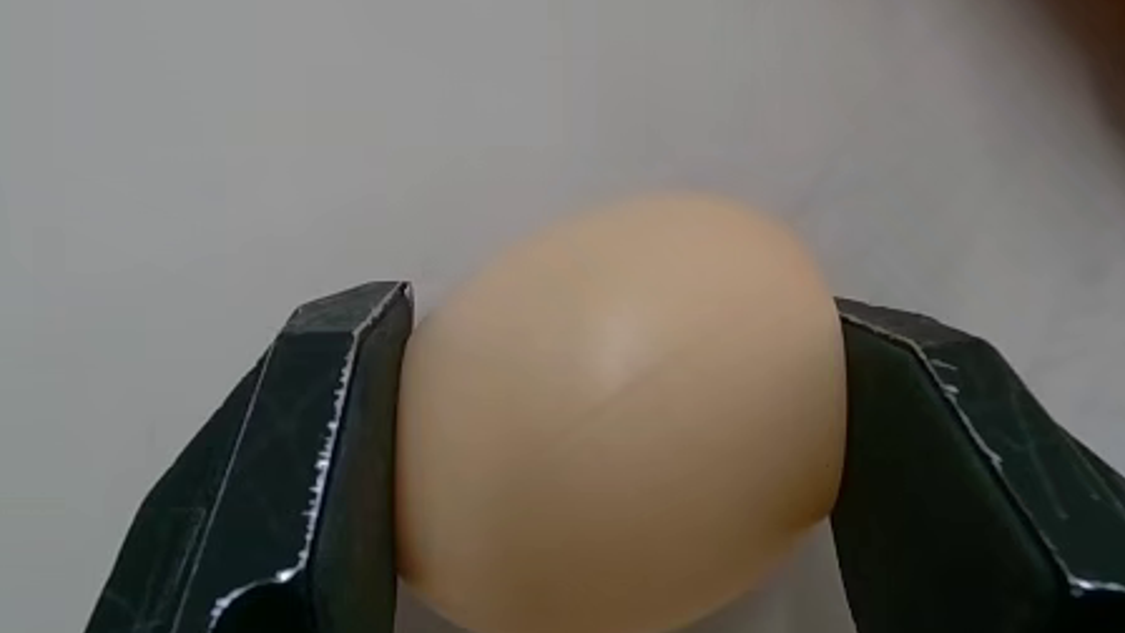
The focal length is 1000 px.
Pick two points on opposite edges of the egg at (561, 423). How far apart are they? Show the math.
Physical span ≈ 3.8 cm
Opposite edges: (398, 423), (845, 423)
Span in the image = 845 - 398 = 447 px
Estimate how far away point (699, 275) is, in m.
0.081
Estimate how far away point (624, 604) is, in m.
0.078
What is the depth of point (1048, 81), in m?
0.131
